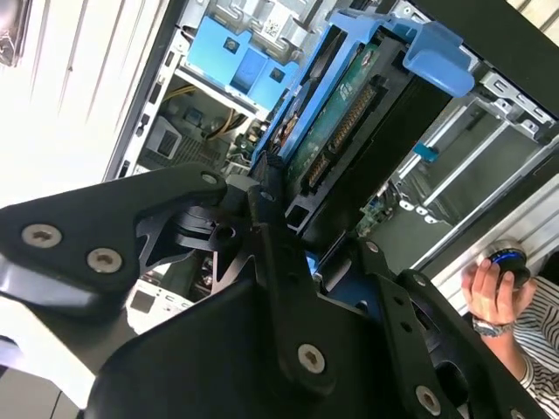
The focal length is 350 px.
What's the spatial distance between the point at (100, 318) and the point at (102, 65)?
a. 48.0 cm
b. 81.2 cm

a

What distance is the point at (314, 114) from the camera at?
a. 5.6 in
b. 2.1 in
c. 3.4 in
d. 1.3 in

a

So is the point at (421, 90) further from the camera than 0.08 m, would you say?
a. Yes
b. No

a

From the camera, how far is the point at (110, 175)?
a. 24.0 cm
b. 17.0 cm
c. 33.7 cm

c

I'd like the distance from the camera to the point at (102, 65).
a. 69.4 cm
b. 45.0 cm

b

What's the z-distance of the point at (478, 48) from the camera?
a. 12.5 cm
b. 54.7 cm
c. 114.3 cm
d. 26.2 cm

d

